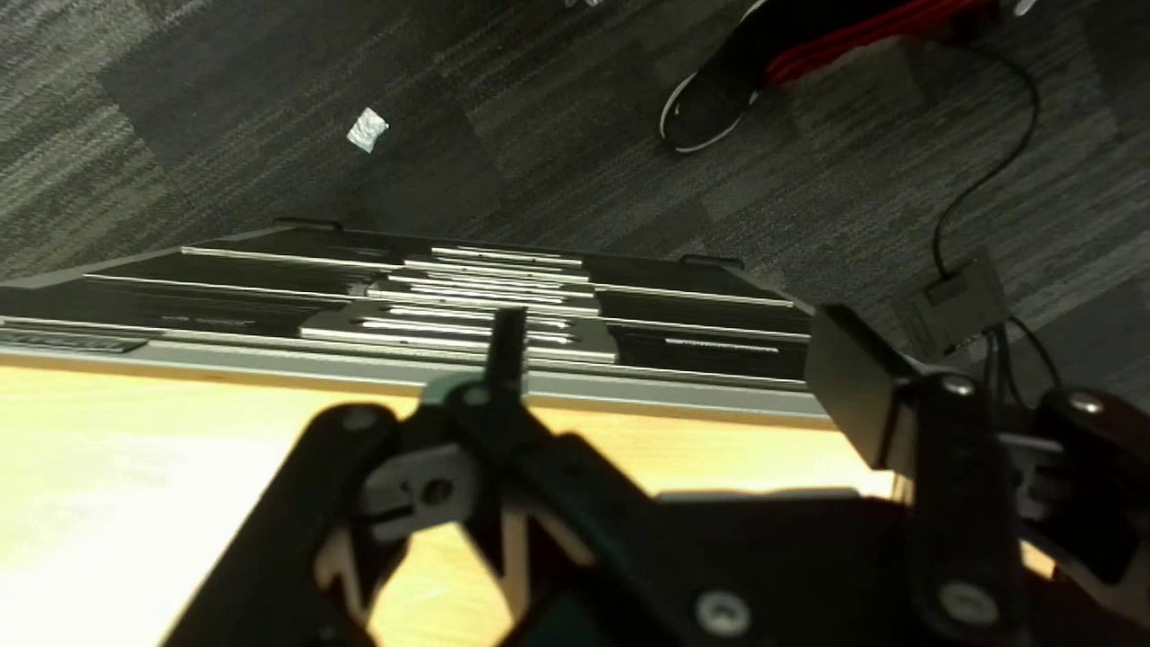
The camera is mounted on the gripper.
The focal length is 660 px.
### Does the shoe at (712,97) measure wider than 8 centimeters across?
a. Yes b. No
a. Yes

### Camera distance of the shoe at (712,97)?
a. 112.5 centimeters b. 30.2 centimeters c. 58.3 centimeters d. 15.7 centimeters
a. 112.5 centimeters

